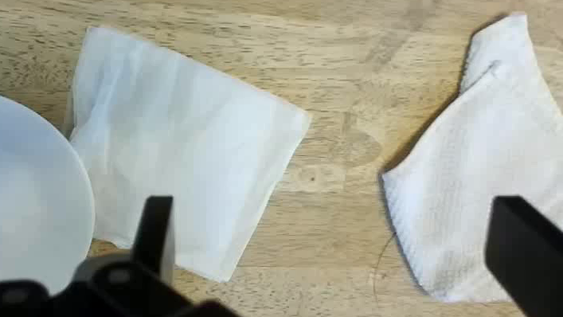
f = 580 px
Distance between pixel <267, 108> and the napkin at pixel <187, 145> please
(in centimeters) Return JSON. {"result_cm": 6.4}
Point to a folded cloth. Return JSON. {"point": [490, 184]}
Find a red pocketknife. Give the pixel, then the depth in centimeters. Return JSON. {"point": null, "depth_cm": null}
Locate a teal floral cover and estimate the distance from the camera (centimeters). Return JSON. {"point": null, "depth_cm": null}
How far off is pixel <481, 197> from whoever took this picture (centimeters)? Return JSON. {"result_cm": 49.9}
